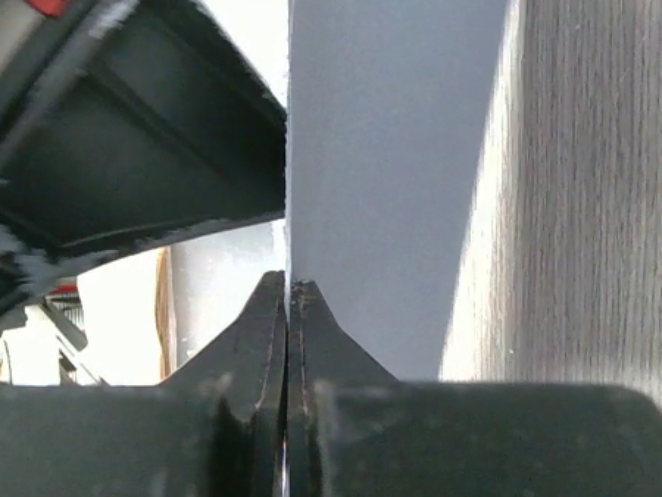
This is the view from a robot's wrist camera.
Quick sanity check: the surface at (617, 30) more than 10 centimetres out from the camera? -> yes
Roughly how far is the surface at (617, 30) from the surface at (241, 116) in the actual scene (cm)? Just the number. -> 14.6
Please estimate how far the surface at (514, 68) lies from the surface at (402, 435). [cm] Just the number. -> 23.0
From the camera's point of view, which is nearer: the surface at (318, 102) or the surface at (147, 175)? -> surface at (147, 175)
the depth at the surface at (264, 43) (cm)? Just the number. -> 37.5
What depth would a depth sensor at the camera report for the surface at (241, 116) (cm)? Just the number. -> 13.4
Tell me how far into the scene the surface at (402, 435) sits, measured from the camera. [cm] Just the number. -> 3.3
From this vantage point, how far off is the surface at (514, 68) (cm)? Just the number. -> 23.5
